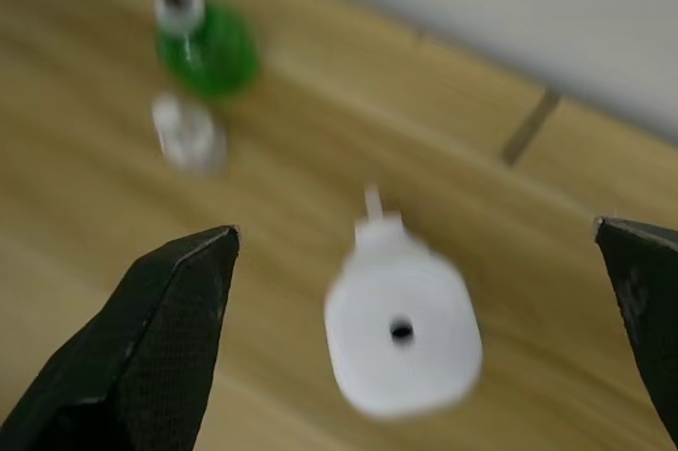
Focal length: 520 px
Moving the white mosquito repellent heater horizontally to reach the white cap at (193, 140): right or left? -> Left
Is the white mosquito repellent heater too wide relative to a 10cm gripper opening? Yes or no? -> No
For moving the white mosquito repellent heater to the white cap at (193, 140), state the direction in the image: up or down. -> Up
